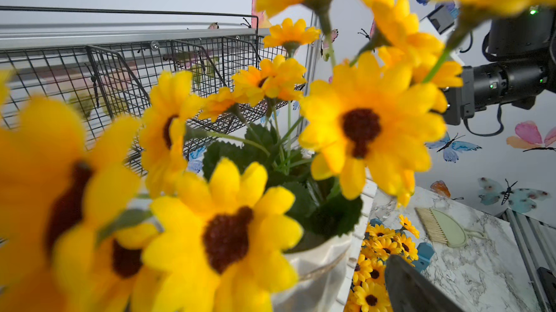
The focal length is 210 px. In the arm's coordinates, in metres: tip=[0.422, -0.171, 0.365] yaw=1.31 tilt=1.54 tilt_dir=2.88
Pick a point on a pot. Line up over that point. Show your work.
Pot: at (314, 277)
Where the gripper would land: (276, 262)
Gap right in the image ≈ 0.019 m
Gap up in the image ≈ 0.000 m
Image right, in the arm's axes = (cos(yaw), sin(yaw)) = (cos(1.31), sin(1.31)) = (0.258, 0.966)
Image up, in the arm's axes = (-sin(yaw), cos(yaw)) = (-0.966, 0.258)
Move = gap right * image right + gap up * image up = 0.019 * (0.258, 0.966) + 0.000 * (-0.966, 0.258) = (0.005, 0.018) m
Target = tip + move = (0.422, -0.171) + (0.005, 0.018) = (0.427, -0.153) m
Distance to move = sqrt(0.005^2 + 0.018^2) = 0.019 m
Lined up before the move (within 0.02 m)? 0.019 < 0.02, so yes
